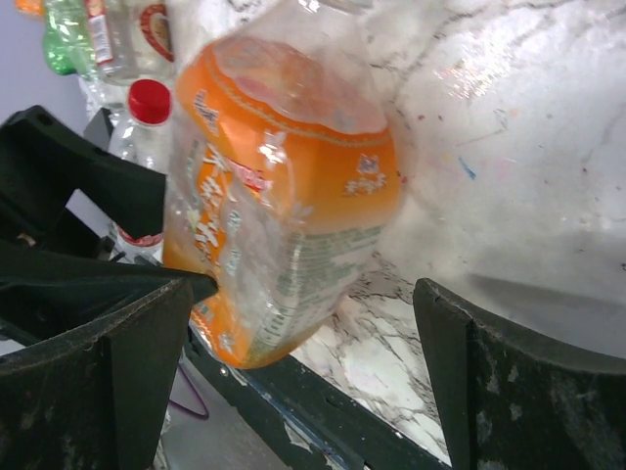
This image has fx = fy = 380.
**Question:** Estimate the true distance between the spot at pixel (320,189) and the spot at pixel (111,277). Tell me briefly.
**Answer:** I'd say 11.4 centimeters.

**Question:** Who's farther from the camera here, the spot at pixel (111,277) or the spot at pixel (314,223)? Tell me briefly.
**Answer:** My answer is the spot at pixel (111,277).

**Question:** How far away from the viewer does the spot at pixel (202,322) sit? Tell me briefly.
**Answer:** About 21.3 centimeters.

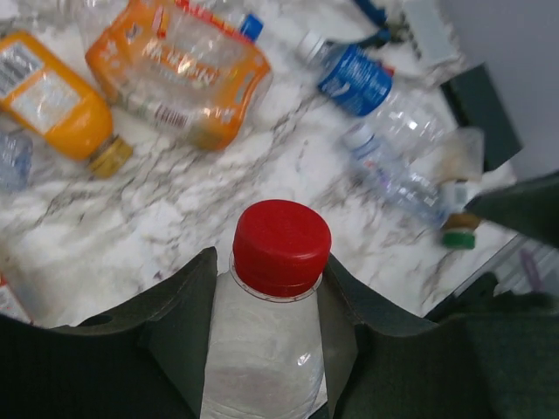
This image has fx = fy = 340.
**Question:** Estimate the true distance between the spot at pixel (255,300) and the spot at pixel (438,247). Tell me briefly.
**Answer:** I'd say 43.8 centimeters.

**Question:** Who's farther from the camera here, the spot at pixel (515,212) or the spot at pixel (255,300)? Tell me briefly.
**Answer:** My answer is the spot at pixel (515,212).

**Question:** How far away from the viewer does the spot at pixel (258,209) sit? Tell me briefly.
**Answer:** About 11.5 centimeters.

